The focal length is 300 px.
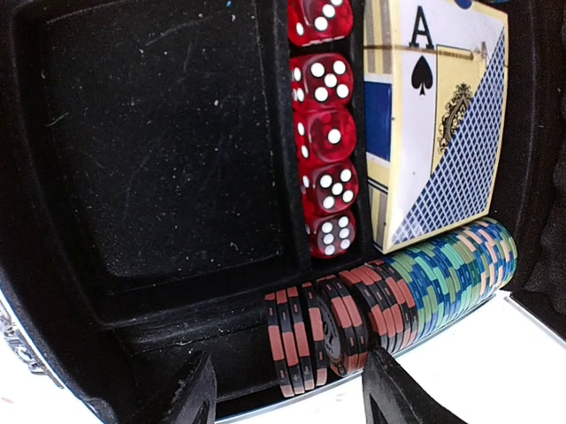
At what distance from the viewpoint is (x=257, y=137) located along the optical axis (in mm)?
91

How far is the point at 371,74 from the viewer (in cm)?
8.3

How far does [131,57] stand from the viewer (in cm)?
7.0

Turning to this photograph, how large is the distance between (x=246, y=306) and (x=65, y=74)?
10.2cm

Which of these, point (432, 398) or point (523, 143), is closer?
point (432, 398)

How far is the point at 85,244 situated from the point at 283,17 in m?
0.090

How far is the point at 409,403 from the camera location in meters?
0.058

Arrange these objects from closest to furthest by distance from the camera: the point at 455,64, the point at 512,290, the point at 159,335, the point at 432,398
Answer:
the point at 432,398 < the point at 455,64 < the point at 159,335 < the point at 512,290

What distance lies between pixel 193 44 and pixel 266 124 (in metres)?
0.034

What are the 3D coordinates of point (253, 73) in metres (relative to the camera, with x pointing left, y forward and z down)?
(0.009, 0.084, -0.041)

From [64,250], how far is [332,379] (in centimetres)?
10.4

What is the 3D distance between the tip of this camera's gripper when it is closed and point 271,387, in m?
0.022

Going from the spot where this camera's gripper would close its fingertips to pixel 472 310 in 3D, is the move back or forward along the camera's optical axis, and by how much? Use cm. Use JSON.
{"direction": "forward", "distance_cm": 4.1}

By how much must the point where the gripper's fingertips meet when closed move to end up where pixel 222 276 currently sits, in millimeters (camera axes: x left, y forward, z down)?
(23, 7, -30)

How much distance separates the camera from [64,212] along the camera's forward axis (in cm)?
7.2

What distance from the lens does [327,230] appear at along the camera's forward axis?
0.094 m

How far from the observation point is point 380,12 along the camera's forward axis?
7.0 cm

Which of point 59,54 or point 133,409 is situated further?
point 133,409

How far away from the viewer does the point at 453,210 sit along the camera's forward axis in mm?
107

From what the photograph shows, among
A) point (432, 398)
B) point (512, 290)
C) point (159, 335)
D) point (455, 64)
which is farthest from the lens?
point (512, 290)

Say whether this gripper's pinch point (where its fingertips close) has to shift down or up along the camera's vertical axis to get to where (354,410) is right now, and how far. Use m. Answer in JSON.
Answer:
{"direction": "down", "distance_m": 0.100}

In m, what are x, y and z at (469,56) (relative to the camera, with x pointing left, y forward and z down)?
(-0.063, 0.080, -0.052)

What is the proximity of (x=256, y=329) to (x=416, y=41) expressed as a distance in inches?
4.68

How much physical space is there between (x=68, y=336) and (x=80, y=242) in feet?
0.097

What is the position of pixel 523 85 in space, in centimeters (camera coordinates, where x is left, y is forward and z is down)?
(-9.8, 8.9, -5.1)

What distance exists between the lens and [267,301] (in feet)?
0.312

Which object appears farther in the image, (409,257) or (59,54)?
(409,257)
